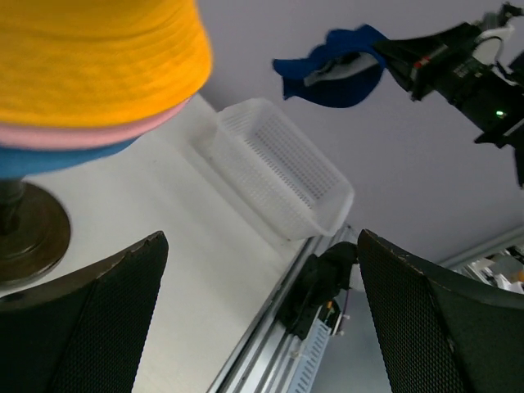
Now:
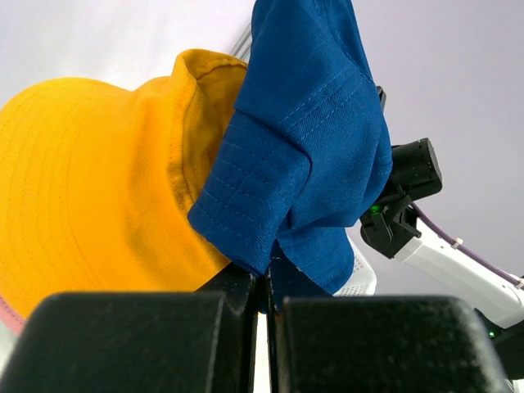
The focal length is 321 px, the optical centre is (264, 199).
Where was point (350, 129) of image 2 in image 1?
out of view
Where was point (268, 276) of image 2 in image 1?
on the gripper
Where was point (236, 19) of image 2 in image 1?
out of view
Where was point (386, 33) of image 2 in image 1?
out of view
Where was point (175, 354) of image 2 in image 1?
on the gripper
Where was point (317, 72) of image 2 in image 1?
out of view
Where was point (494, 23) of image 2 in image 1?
out of view
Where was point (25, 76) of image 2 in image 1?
out of view
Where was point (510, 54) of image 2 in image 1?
out of view
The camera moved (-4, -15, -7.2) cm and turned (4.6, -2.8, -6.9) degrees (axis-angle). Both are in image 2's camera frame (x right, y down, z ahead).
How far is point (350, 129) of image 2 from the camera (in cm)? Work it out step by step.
In image 1: out of view, so can't triangulate
Depth by eye ≈ 14.6 cm
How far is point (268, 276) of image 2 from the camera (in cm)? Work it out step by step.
In image 1: it moves with the camera, so can't triangulate
Depth by eye ≈ 9.3 cm
